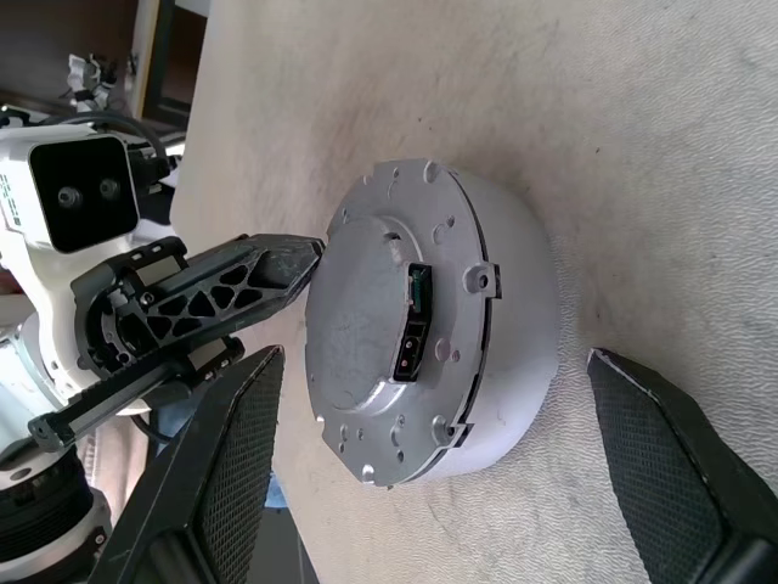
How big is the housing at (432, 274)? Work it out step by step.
True span ≈ 7.4 cm
Edges: (426, 480), (436, 162)
Apparent span = sqrt((436 - 426)^2 + (480 - 162)^2) = 318 px
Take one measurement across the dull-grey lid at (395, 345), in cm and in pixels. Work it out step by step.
True span ≈ 8.2 cm
Edges: (391, 484), (401, 161)
Apparent span = sqrt((401 - 391)^2 + (484 - 161)^2) = 323 px
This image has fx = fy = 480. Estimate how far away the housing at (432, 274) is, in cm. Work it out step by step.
Distance from the camera = focal length * true span / apparent span = 480 * 7.4 / 318 = 11.2 cm
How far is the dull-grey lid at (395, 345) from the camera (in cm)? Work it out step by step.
Distance from the camera = focal length * true span / apparent span = 480 * 8.2 / 323 = 12.2 cm
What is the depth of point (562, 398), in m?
0.12
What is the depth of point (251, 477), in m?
0.08
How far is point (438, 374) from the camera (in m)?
0.10
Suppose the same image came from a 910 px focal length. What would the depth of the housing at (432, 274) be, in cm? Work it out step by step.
Distance from the camera = focal length * true span / apparent span = 910 * 7.4 / 318 = 21.2 cm
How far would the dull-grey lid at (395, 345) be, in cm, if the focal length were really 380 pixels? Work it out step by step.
Distance from the camera = focal length * true span / apparent span = 380 * 8.2 / 323 = 9.6 cm
